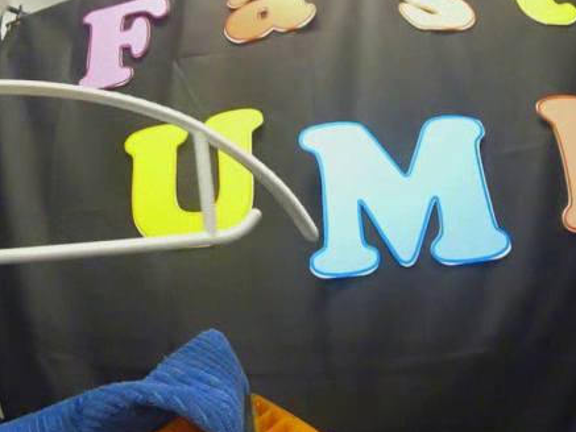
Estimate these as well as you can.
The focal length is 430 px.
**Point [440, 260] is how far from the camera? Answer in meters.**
approximately 0.69 meters

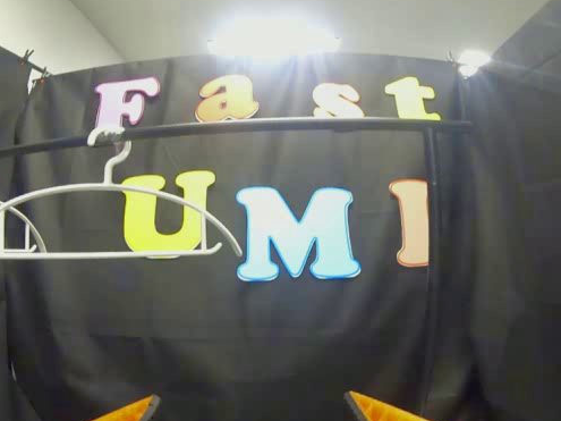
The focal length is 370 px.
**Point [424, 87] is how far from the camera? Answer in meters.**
approximately 1.25 meters

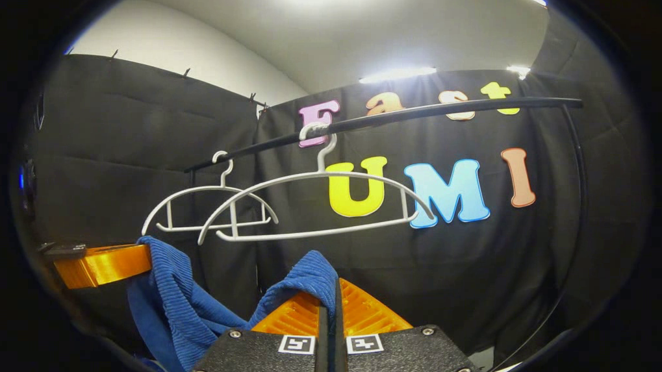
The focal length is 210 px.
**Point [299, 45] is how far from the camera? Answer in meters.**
approximately 2.03 meters

